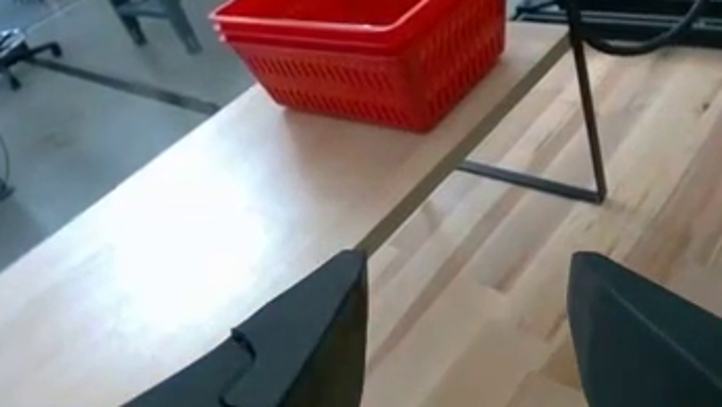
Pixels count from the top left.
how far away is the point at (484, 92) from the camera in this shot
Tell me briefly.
Estimated at 38.3cm.

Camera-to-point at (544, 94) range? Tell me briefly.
It's 63.3cm away.

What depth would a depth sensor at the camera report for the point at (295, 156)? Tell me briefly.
It's roughly 39.9cm from the lens.

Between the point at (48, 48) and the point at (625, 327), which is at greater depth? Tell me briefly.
The point at (48, 48), it's more distant.

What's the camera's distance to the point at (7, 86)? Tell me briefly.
About 383.5cm.

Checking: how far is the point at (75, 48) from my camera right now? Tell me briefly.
That's 398.7cm.

